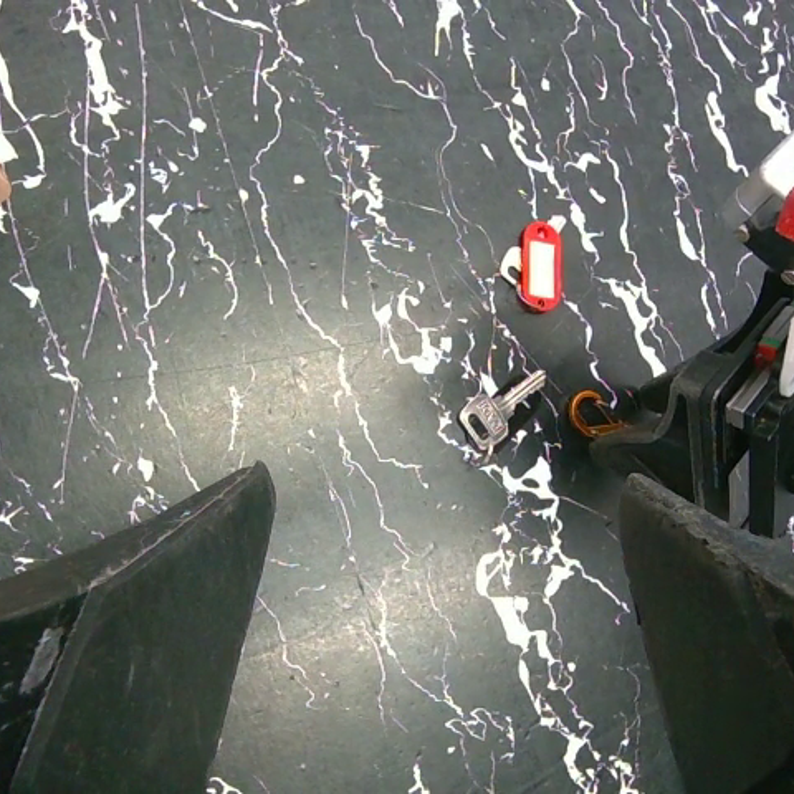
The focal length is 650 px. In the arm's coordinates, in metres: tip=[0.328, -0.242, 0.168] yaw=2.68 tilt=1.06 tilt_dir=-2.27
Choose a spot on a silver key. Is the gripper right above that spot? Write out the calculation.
Silver key: at (485, 417)
Going straight down, the gripper lands at: (313, 488)
Error right in the image ≈ 0.082 m
Error up in the image ≈ 0.035 m
Image right, in the arm's axes = (cos(yaw), sin(yaw)) = (cos(2.68), sin(2.68)) = (-0.895, 0.445)
Image up, in the arm's axes = (-sin(yaw), cos(yaw)) = (-0.445, -0.895)
Move = error right * image right + error up * image up = 0.082 * (-0.895, 0.445) + 0.035 * (-0.445, -0.895) = (-0.089, 0.005) m
New position = tip + move = (0.328, -0.242) + (-0.089, 0.005) = (0.239, -0.237) m
Distance to move = sqrt((-0.089)^2 + 0.005^2) = 0.089 m
Lined up (within 0.02 m)? 0.089 >= 0.02, so no
